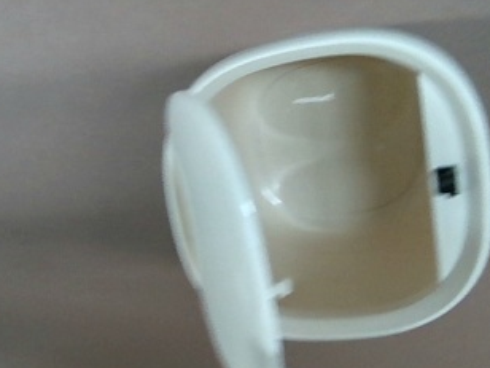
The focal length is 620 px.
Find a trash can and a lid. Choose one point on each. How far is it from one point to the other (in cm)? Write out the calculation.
Trash can: at (465, 196), depth ≈ 23.7 cm
Lid: at (221, 260), depth ≈ 22.1 cm
Difference across the image ≈ 9.9 cm
Depth difference = 23.7 - 22.1 = 1.6 cm
Straight-line distance = sqrt(difference across the image^2 + depth difference^2) = sqrt(9.9^2 + 1.6^2) = 10.0 cm
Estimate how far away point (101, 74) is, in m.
0.41
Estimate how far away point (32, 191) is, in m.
0.46
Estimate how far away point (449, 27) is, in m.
0.34
